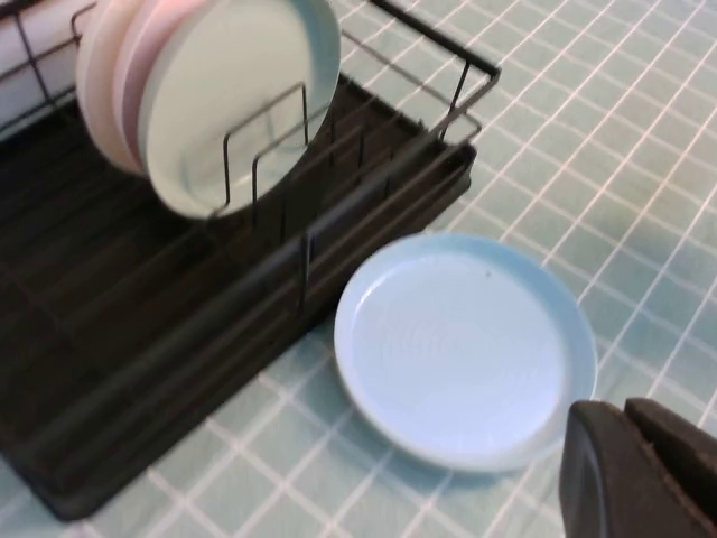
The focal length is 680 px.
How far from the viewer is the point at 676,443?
97 millimetres

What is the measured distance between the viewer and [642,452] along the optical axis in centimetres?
9.3

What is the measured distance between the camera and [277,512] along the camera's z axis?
0.42 metres

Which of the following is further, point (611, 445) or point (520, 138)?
point (520, 138)

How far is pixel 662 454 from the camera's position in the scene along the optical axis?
9.6 centimetres

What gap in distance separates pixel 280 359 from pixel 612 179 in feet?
1.11

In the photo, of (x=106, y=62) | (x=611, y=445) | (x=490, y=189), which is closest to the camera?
(x=611, y=445)

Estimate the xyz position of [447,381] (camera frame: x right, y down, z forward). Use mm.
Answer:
(60, 73, 472)

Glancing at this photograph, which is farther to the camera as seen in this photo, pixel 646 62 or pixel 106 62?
pixel 646 62

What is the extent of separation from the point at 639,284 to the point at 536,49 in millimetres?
286

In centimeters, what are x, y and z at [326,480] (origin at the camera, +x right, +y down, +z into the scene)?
(-2.2, 13.1, 43.7)

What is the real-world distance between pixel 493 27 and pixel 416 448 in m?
0.47

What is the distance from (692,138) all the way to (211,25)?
47.0 cm

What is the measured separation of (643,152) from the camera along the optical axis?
2.075 feet

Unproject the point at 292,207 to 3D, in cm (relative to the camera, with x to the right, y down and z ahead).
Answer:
(-5.5, -5.4, 54.6)

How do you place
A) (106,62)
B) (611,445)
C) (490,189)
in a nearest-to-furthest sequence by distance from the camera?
(611,445)
(106,62)
(490,189)

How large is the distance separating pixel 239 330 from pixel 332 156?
0.614 ft

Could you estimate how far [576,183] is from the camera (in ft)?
1.98

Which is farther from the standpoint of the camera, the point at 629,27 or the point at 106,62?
the point at 629,27

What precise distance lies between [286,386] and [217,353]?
2.04 inches

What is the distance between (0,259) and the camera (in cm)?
51.3

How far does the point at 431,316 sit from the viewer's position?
0.50 meters

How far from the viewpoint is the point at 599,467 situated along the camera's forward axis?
9.3 centimetres
